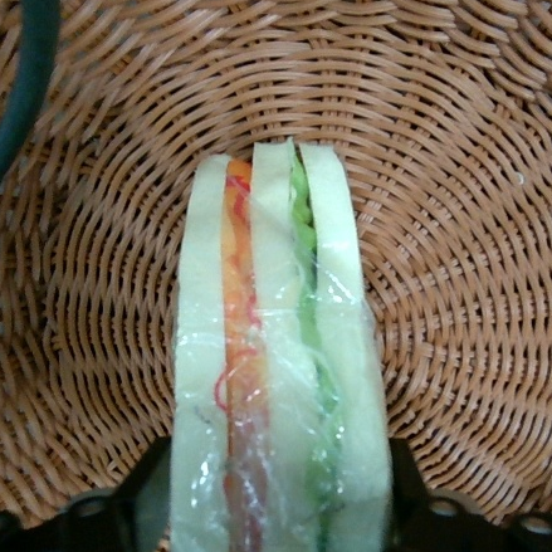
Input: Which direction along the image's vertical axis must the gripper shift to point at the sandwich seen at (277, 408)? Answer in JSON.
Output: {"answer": "up"}
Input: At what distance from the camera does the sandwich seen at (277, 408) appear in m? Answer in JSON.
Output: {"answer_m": 0.119}
